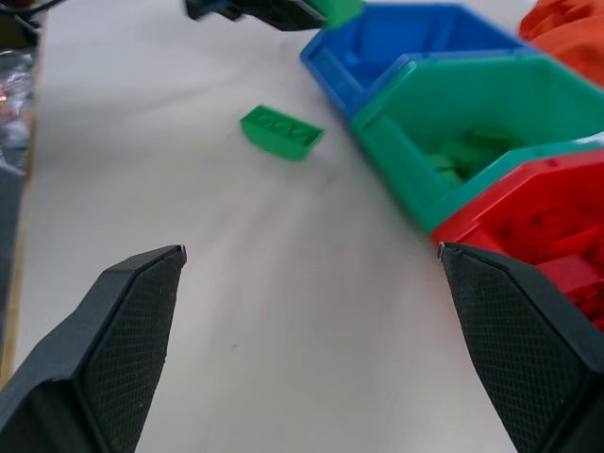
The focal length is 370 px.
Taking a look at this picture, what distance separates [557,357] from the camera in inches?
2.37

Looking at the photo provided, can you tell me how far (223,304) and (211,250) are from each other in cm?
4.2

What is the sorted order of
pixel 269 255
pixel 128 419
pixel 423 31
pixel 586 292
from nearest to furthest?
1. pixel 128 419
2. pixel 586 292
3. pixel 269 255
4. pixel 423 31

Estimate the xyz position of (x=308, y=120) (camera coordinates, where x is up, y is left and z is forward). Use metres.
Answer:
(0.100, -0.011, 0.352)

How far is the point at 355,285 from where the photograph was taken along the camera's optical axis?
241mm

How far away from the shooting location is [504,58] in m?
0.289

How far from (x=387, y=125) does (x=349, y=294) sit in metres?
0.124

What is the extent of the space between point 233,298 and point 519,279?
0.178 metres

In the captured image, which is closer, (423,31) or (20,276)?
(20,276)

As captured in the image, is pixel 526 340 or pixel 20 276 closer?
pixel 526 340

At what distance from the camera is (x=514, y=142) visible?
1.038 feet

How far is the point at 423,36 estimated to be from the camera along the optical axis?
1.280 ft

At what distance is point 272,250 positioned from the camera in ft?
0.834

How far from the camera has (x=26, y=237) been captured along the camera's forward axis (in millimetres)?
242

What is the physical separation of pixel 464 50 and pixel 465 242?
0.858ft

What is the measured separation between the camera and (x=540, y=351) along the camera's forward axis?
0.209 ft

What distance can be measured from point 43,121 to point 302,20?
0.243 metres

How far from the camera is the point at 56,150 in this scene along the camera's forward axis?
0.991 ft

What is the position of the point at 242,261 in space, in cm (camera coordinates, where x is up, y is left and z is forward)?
(-2.4, 3.6, 24.6)

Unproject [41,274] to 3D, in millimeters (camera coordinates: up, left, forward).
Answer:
(-30, 157, 226)

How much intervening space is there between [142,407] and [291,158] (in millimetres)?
251

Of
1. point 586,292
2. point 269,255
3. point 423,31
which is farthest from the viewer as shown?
point 423,31

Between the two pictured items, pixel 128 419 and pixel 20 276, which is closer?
pixel 128 419
